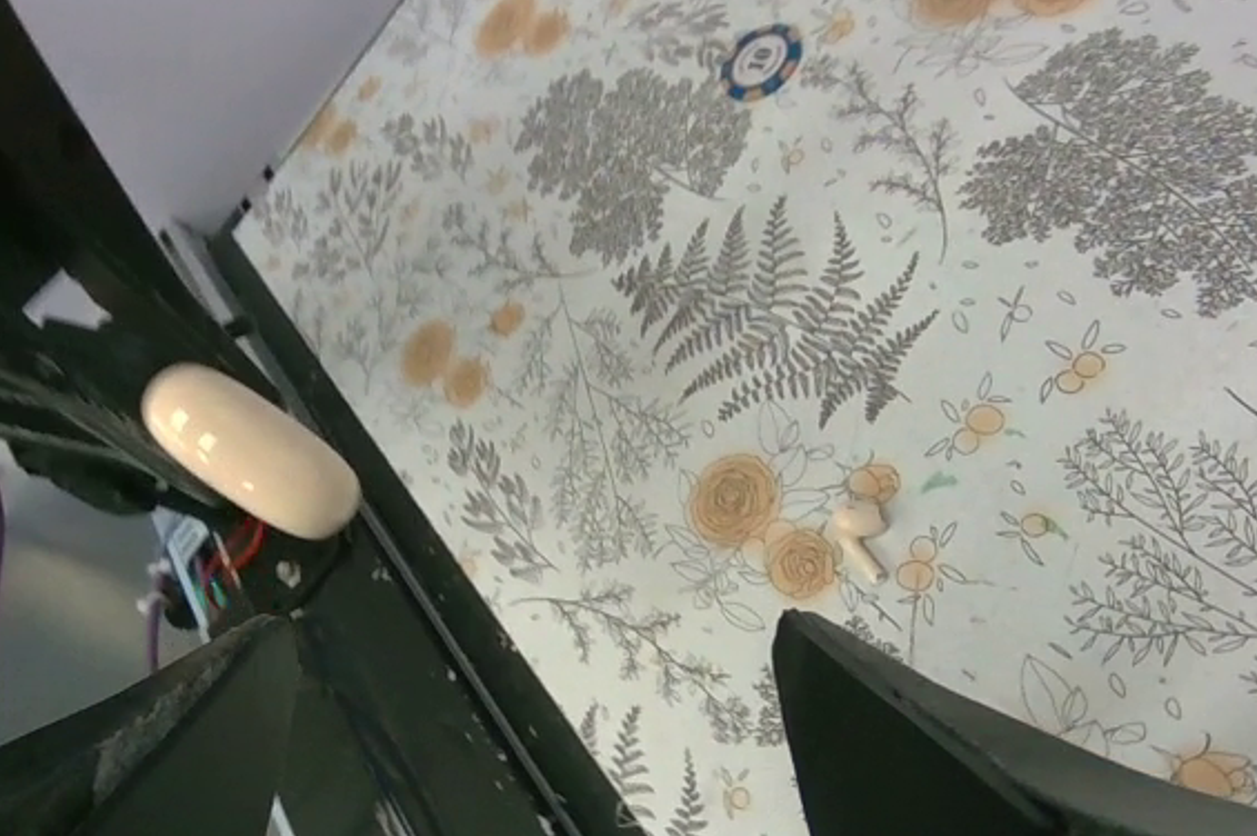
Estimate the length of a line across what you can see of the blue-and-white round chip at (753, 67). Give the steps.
Real size ≈ 4.0 cm
Edge pixels: (728, 93), (792, 29)
Size in the image = sqrt((792 - 728)^2 + (93 - 29)^2) = 91 px
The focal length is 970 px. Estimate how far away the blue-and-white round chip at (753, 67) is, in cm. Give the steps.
Depth = focal length * real size / size in the image = 970 * 4.0 / 91 = 42.6 cm
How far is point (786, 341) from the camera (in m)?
0.398
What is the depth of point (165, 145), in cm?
73.2
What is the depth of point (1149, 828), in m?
0.065
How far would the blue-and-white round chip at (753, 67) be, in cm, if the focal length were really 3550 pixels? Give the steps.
Depth = focal length * real size / size in the image = 3550 * 4.0 / 91 = 156.0 cm
